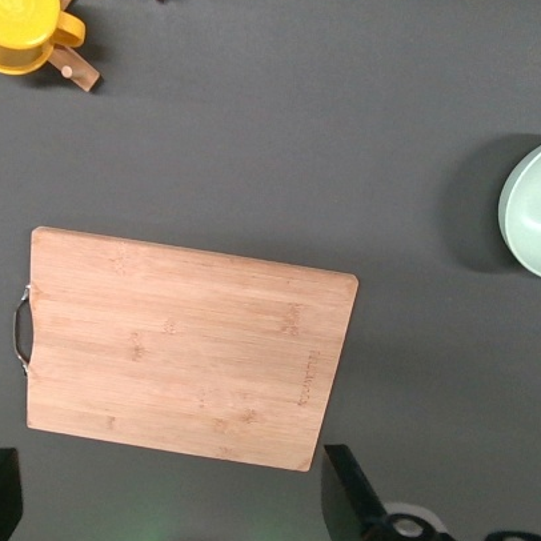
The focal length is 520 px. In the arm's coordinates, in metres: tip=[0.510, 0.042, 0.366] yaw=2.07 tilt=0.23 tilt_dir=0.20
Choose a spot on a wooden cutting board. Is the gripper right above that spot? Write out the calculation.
Wooden cutting board: pixel (181, 351)
Going straight down, the gripper lands at: (220, 232)
Gap right in the picture ≈ -0.041 m
Gap up in the picture ≈ -0.126 m
Picture right, in the arm's axes = (cos(yaw), sin(yaw)) = (cos(2.07), sin(2.07)) = (-0.479, 0.878)
Picture up, in the arm's axes = (-sin(yaw), cos(yaw)) = (-0.878, -0.479)
Move = gap right × picture right + gap up × picture up = -0.041 × (-0.479, 0.878) + (-0.126) × (-0.878, -0.479) = (0.130, 0.024) m
Target = tip + move = (0.510, 0.042) + (0.130, 0.024) = (0.640, 0.066) m
Distance to move = √(0.130² + 0.024²) = 0.132 m
Lined up (within 0.02 m)? 0.132 ≥ 0.02, so no
